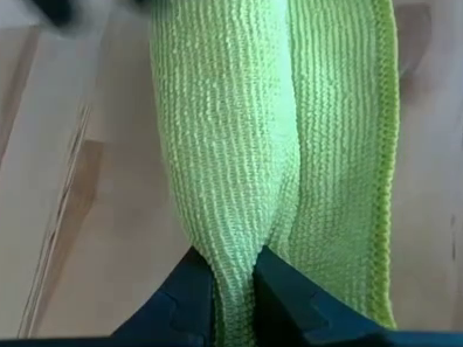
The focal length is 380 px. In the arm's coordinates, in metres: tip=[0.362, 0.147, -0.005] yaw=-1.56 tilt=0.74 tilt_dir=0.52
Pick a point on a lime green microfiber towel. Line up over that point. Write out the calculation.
Lime green microfiber towel: at (275, 51)
Going straight down, the gripper lands at: (228, 259)
Offset right in the image ≈ 0.019 m
Offset up in the image ≈ 0.055 m
Image right, in the arm's axes = (cos(yaw), sin(yaw)) = (cos(-1.56), sin(-1.56)) = (0.011, -1.000)
Image up, in the arm's axes = (-sin(yaw), cos(yaw)) = (1.000, 0.011)
Move = offset right × image right + offset up × image up = 0.019 × (0.011, -1.000) + 0.055 × (1.000, 0.011) = (0.055, -0.018) m
Goal = tip + move = (0.362, 0.147) + (0.055, -0.018) = (0.417, 0.129) m
Length of the move = √(0.055² + (-0.018)²) = 0.058 m
Lined up already (within 0.02 m)? 0.058 ≥ 0.02, so no
